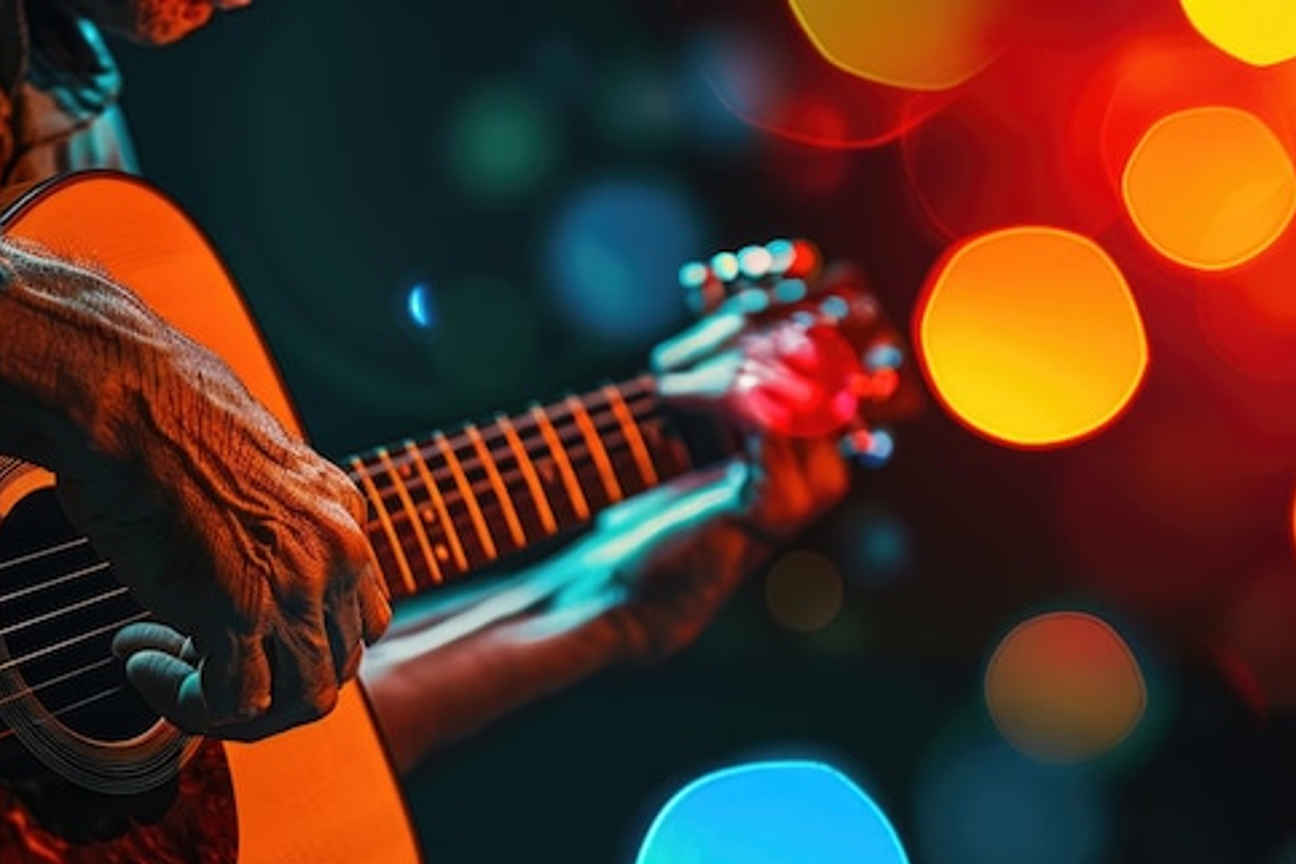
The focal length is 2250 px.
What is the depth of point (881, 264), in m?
1.82
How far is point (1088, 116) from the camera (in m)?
1.88
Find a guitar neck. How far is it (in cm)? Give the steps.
Location: (513, 481)
Edges: (371, 532), (672, 422)
Size in pixels = sqrt((672 - 371)**2 + (532 - 422)**2) = 320 px
True size ~ 19.0 cm
Distance from the camera = focal length * true size / size in pixels = 2250 * 19.0 / 320 = 133.6 cm
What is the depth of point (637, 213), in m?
1.80
